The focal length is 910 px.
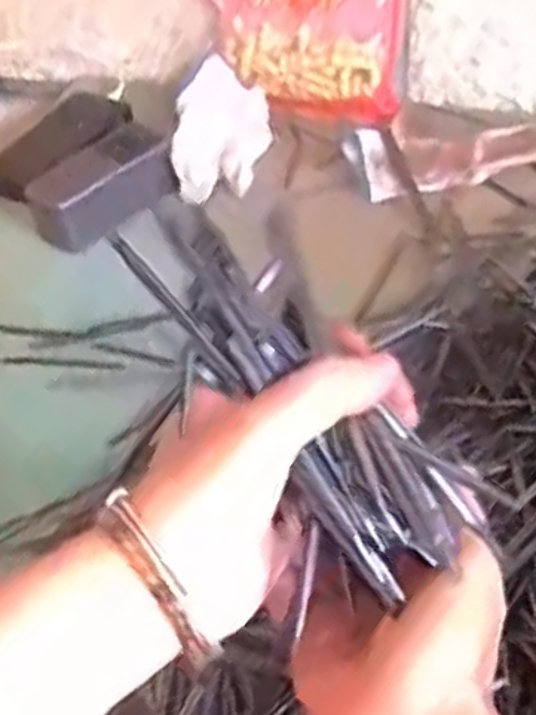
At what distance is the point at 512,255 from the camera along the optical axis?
2.357ft

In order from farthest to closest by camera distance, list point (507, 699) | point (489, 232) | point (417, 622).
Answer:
1. point (489, 232)
2. point (507, 699)
3. point (417, 622)

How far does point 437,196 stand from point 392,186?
3.9cm

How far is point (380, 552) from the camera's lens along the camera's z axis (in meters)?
0.305

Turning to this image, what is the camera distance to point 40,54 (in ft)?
3.530

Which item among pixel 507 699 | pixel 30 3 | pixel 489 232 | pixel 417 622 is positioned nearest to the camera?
pixel 417 622

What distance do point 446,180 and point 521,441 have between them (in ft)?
1.058

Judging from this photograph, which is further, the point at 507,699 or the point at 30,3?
the point at 30,3

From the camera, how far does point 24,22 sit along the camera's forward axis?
3.586 ft

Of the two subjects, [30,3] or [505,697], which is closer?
[505,697]

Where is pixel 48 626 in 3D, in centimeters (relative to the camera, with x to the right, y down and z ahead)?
(-6.7, 8.2, 26.6)

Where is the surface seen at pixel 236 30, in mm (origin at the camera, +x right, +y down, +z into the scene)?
(-30, -310, 931)

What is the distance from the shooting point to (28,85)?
110.9 cm

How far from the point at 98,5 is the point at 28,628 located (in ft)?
2.926

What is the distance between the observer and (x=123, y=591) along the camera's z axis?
281 mm

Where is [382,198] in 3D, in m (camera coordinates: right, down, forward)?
(0.098, -0.133, 0.806)

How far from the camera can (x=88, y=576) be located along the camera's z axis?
0.276 metres

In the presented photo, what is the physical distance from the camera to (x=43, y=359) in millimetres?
709

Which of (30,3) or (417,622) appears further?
(30,3)

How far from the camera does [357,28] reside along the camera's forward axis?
89.5 centimetres

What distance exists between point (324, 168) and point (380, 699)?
24.74 inches

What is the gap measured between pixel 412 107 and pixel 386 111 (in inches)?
1.14

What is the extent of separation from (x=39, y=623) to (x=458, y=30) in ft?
2.518
